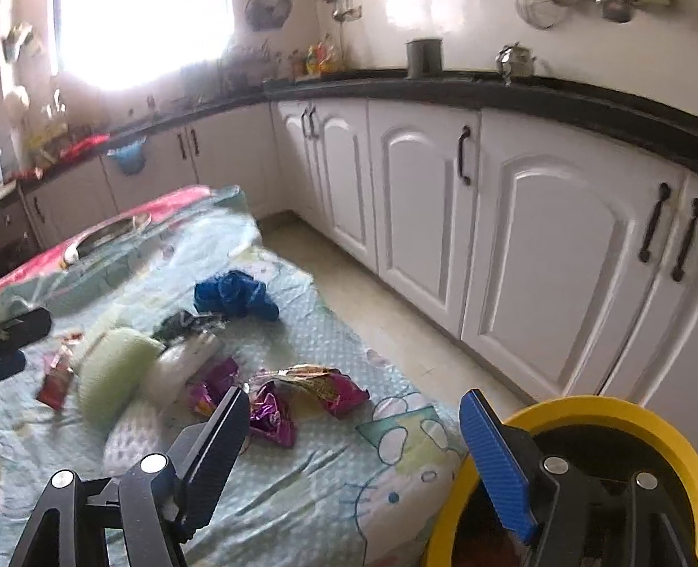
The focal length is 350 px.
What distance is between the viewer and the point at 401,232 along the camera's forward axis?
0.970 metres

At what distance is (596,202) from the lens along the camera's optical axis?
430mm

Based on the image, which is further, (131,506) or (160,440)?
(160,440)

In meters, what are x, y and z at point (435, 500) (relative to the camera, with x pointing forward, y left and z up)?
(0.174, -0.052, -0.130)

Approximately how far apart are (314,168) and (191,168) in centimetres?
59.4

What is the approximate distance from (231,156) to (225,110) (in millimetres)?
228

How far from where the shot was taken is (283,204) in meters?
1.757

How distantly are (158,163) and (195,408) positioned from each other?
4.857ft

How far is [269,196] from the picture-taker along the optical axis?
1.698 m

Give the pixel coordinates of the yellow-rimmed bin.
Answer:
[696,461]

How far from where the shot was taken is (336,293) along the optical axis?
129.5 centimetres

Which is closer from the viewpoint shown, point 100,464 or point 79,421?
point 100,464

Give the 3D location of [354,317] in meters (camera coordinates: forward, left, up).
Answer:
(1.174, -0.019, -0.117)

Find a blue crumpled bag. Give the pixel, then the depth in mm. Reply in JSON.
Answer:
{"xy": [234, 292], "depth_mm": 304}

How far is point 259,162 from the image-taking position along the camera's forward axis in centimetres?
158.3

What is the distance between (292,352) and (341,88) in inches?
35.81

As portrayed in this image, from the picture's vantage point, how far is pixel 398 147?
2.735 feet

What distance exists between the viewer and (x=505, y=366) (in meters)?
0.758

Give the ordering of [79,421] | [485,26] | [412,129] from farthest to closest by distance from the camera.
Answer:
[485,26], [412,129], [79,421]

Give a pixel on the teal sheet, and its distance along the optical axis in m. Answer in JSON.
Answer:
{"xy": [302, 500], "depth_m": 0.165}
